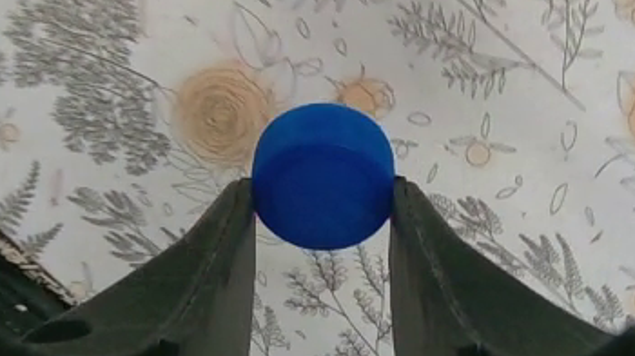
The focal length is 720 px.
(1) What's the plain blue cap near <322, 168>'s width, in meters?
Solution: The real width of the plain blue cap near <322, 168> is roughly 0.028 meters.
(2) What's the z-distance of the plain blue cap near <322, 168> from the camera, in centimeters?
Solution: From the viewpoint of this photo, the plain blue cap near <322, 168> is 13.9 centimeters away.
